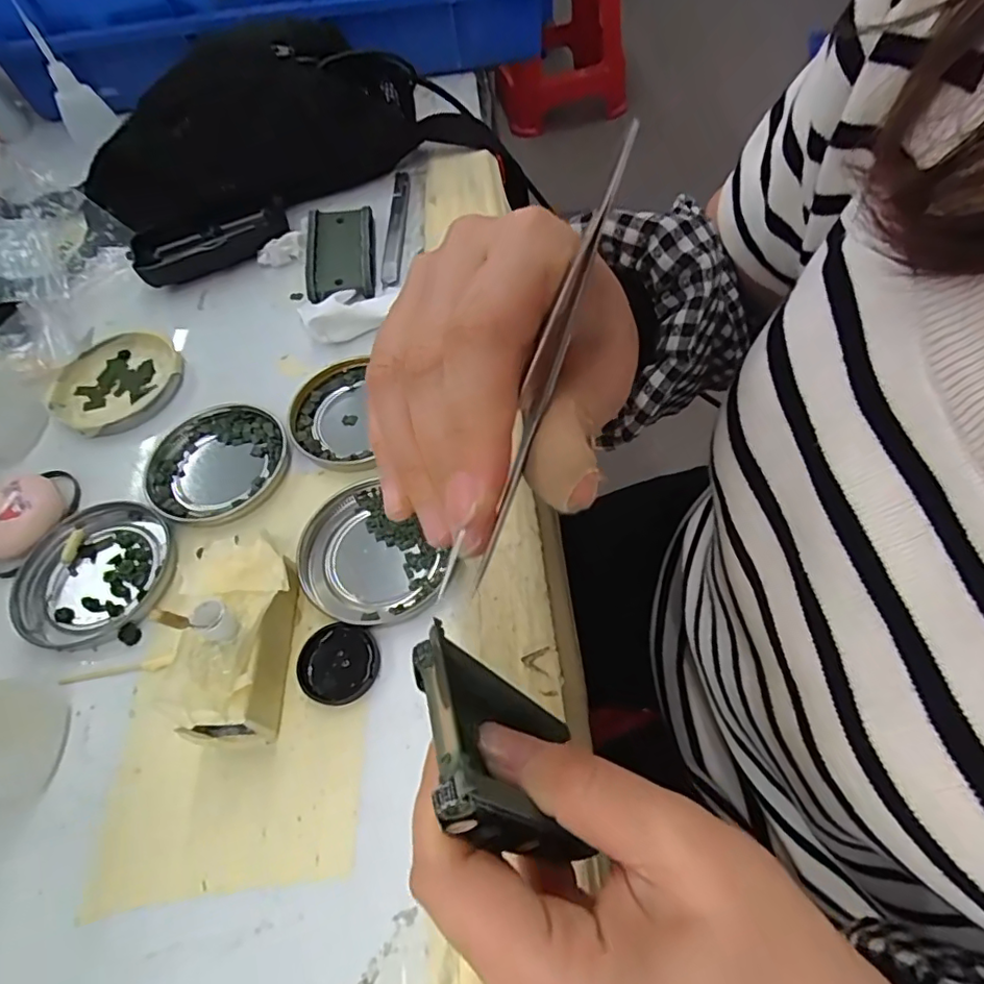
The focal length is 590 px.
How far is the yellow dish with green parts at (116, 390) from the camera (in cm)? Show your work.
Endpoints: (58, 419), (175, 347)
Real size ≈ 8.8 cm
Size in the image = √((175 − 58)² + (419 − 347)²) = 137 px
Distance = focal length × real size ÷ size in the image = 590 × 8.8 ÷ 137 = 37.9 cm
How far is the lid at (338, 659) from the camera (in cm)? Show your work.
Endpoints: (296, 663), (380, 663)
Real size ≈ 3.8 cm
Size in the image = 380 − 296 = 84 px
Distance = focal length × real size ÷ size in the image = 590 × 3.8 ÷ 84 = 26.7 cm
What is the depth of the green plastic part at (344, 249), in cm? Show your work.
Endpoints: (317, 209), (317, 303)
Real size ≈ 6.7 cm
Size in the image = 303 − 209 = 94 px
Distance = focal length × real size ÷ size in the image = 590 × 6.7 ÷ 94 = 42.1 cm
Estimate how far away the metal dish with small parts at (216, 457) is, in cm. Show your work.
Endpoints: (146, 465), (288, 465)
Real size ≈ 8.1 cm
Size in the image = 288 − 146 = 142 px
Distance = focal length × real size ÷ size in the image = 590 × 8.1 ÷ 142 = 33.7 cm
